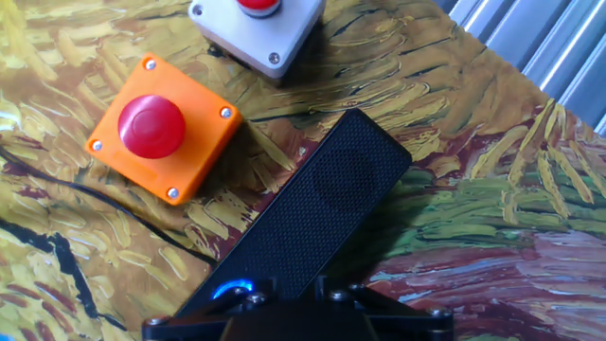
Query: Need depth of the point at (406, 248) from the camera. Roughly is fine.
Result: 0.35 m
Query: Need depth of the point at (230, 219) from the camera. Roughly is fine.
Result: 0.34 m
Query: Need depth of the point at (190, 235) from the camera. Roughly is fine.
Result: 0.34 m
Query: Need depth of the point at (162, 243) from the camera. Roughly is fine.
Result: 0.34 m
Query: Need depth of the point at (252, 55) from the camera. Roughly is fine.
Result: 0.28 m
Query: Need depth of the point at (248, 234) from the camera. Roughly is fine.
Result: 0.29 m
